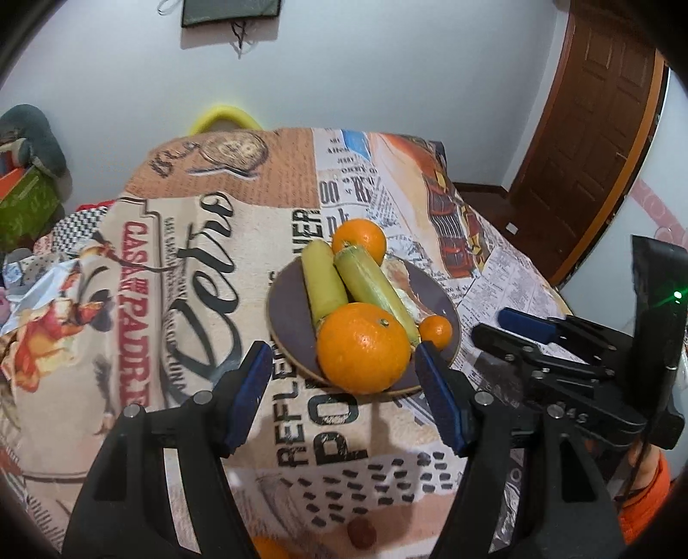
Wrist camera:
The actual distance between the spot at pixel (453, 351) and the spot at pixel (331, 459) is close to 14 centimetres.
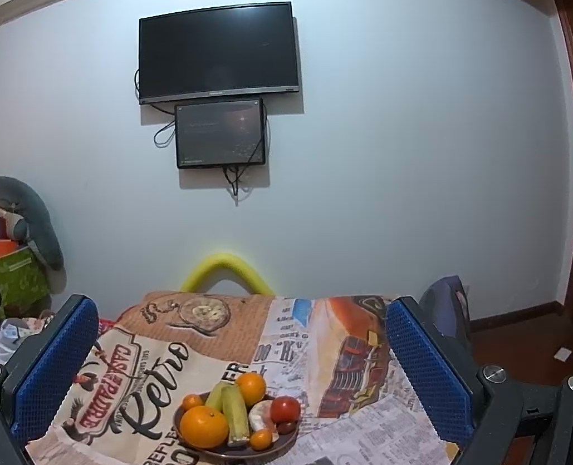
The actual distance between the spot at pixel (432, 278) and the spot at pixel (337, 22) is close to 133 centimetres.
